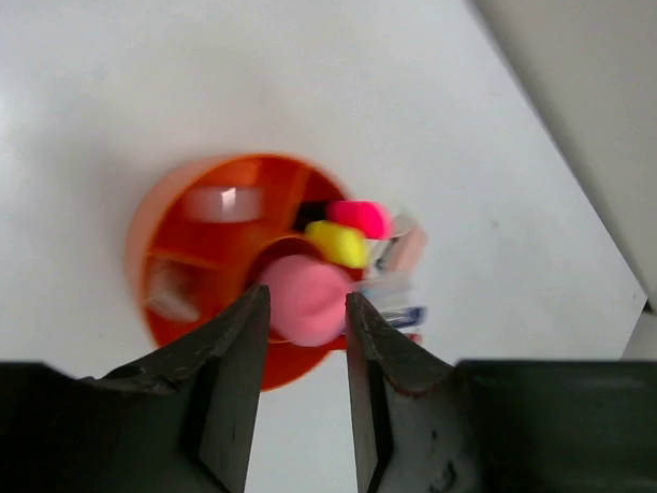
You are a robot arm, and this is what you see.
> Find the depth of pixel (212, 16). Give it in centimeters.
approx. 30.1 centimeters
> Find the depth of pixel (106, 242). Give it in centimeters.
approx. 28.8 centimeters
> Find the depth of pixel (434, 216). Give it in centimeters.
approx. 46.2 centimeters
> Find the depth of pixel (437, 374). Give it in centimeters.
approx. 7.5 centimeters
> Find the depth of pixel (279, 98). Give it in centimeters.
approx. 34.0 centimeters
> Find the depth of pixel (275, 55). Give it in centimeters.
approx. 33.2 centimeters
